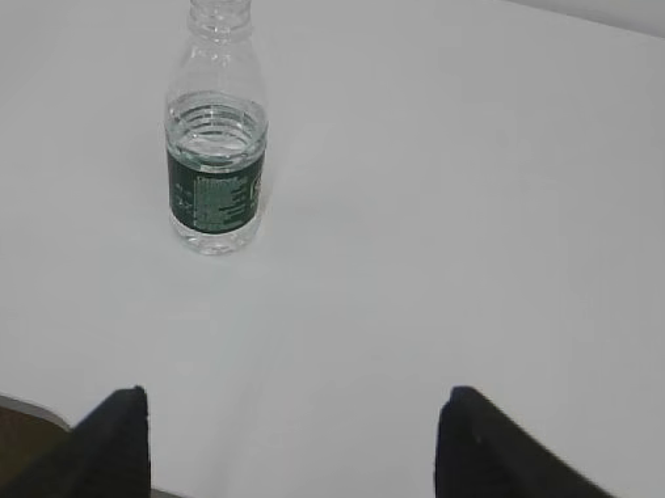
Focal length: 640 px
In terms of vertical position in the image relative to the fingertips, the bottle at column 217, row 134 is further up.
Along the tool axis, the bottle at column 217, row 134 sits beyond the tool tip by 0.260 m.
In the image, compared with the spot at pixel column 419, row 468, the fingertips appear higher.
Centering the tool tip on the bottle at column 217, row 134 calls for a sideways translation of 0.036 m to the left.
